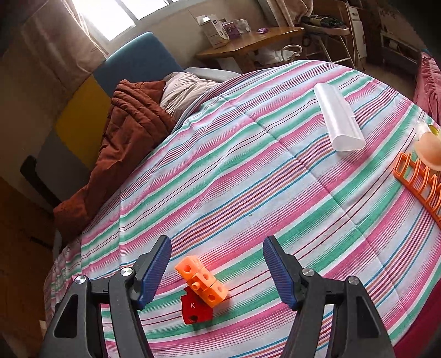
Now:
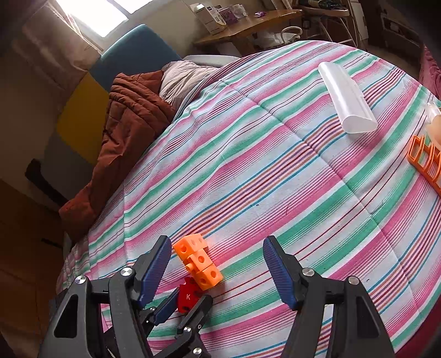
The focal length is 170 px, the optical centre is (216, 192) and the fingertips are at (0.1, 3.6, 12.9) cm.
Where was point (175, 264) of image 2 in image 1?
[171, 268]
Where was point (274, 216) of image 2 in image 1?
[265, 225]
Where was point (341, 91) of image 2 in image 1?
[334, 111]
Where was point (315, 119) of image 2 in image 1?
[308, 137]
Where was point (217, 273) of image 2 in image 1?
[211, 277]
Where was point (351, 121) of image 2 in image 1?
[341, 140]
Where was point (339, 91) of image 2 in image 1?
[332, 111]
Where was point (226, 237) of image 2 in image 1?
[220, 244]
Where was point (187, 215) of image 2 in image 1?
[183, 223]
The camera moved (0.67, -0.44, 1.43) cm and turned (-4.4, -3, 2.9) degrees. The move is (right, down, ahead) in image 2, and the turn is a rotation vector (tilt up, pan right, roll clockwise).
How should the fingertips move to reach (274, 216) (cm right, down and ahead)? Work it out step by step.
Match in image 1: (265, 225)
Lens distortion: small
Corrected for the turn = (265, 225) rotated by (4.4, 3, -2.9) degrees = (275, 209)
Disparity in y = 209 − 216 = -7 px, too small to triangulate
Estimated depth ≈ 16.6 cm
Right of the camera ≈ 5.9 cm
Down from the camera ≈ 2.5 cm
From the fingertips = (right, down, depth) − fingertips = (5.9, 2.5, 16.6) − (0.1, 3.6, 12.9) = (5.8, -1.1, 3.7) cm
Would the fingertips close on that exact spot? no
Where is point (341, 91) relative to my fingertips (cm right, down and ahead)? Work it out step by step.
Match in image 1: (334, 111)
Lens distortion: too large to triangulate
Estimated depth ≈ 14.5 cm
Right of the camera ≈ 16.3 cm
Down from the camera ≈ -13.2 cm
From the fingertips = (right, down, depth) − fingertips = (16.3, -13.2, 14.5) − (0.1, 3.6, 12.9) = (16.2, -16.8, 1.6) cm
Would the fingertips close on that exact spot? no
